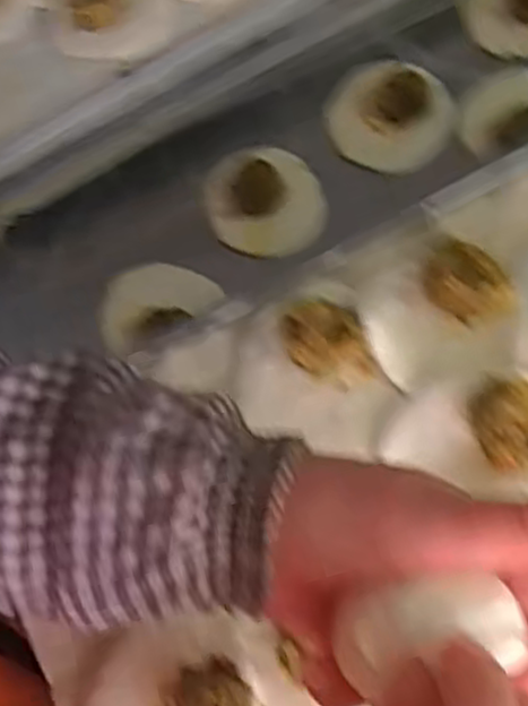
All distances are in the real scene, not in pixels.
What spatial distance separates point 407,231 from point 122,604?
0.968ft

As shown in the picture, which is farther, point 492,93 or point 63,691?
point 492,93

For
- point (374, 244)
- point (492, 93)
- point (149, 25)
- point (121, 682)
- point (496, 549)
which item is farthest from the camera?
point (492, 93)

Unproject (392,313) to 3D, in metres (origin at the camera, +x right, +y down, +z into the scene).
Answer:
(0.070, -0.021, 0.467)

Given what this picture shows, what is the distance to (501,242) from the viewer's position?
0.492 m

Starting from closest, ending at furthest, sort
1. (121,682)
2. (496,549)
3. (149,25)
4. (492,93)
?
(496,549) → (121,682) → (149,25) → (492,93)

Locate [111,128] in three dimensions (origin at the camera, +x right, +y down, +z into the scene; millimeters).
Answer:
(-113, -165, 628)

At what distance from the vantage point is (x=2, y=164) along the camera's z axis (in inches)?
23.49

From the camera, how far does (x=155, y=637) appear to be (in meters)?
0.427

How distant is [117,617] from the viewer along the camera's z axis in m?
0.275

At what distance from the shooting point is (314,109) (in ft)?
2.396

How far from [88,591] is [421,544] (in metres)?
0.104

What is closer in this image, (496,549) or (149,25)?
(496,549)

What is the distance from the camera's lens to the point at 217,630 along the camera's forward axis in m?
0.422

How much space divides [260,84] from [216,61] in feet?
0.194

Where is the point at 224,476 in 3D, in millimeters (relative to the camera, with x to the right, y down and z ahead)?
(-12, 38, 264)

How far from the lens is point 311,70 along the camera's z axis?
698 mm

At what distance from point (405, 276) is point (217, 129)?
0.273m

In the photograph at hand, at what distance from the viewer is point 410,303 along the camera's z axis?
46.8 centimetres

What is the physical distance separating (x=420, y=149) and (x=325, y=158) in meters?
0.116

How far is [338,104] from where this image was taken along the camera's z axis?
2.230 ft

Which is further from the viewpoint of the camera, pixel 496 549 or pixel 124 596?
pixel 124 596

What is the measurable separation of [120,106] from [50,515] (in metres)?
0.411
